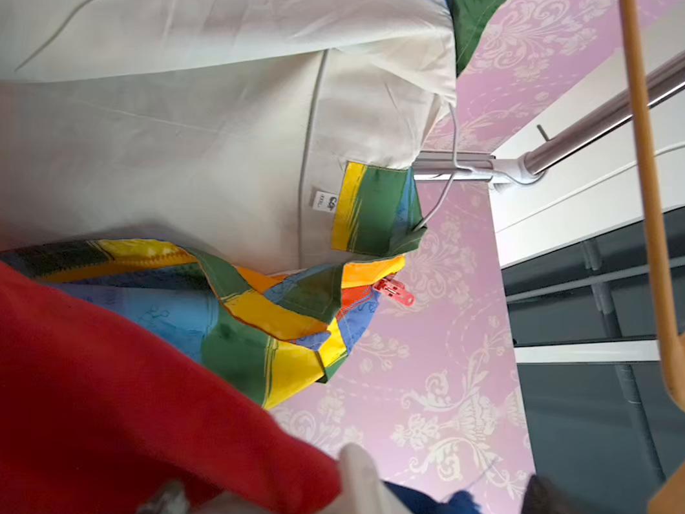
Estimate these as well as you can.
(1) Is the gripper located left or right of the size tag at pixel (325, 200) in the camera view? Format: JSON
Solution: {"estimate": "right"}
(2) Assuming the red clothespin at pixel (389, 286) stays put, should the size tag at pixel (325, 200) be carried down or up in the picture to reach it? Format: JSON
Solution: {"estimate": "down"}
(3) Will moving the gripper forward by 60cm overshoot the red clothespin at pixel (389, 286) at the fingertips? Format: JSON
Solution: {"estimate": true}
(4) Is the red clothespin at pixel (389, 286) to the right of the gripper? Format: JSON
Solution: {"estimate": true}
